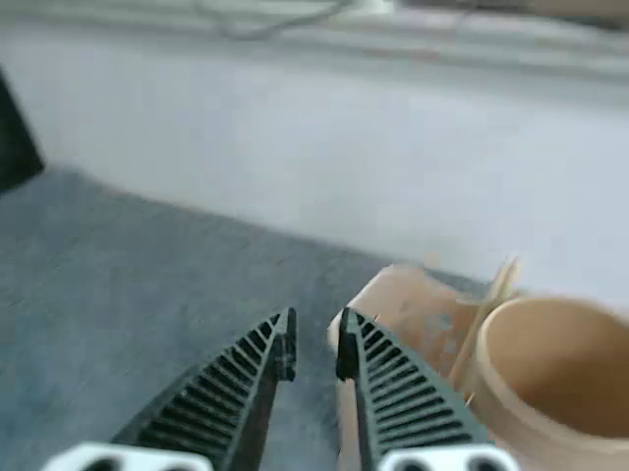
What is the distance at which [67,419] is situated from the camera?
0.353m

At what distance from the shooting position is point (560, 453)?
158mm

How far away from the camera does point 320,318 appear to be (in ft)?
1.424

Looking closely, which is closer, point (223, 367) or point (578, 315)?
point (223, 367)

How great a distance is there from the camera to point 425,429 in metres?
0.082

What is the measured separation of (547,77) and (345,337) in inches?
11.85

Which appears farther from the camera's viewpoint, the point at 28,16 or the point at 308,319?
the point at 28,16

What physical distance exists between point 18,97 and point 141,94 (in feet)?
0.747

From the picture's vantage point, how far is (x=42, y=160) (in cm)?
66.8

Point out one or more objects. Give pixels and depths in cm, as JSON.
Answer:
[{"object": "tan paper cup", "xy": [550, 364], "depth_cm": 21.9}]

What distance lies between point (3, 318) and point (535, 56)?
1.710 feet

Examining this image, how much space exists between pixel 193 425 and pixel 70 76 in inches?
22.60

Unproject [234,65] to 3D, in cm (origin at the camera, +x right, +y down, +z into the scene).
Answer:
(-8.9, -16.6, 43.0)

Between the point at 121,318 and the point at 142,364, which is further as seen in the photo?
the point at 121,318

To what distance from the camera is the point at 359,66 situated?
382 millimetres

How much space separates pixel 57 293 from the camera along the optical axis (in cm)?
46.5

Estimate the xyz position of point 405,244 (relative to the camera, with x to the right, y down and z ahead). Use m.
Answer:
(0.087, 0.010, 0.489)

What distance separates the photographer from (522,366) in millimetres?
224
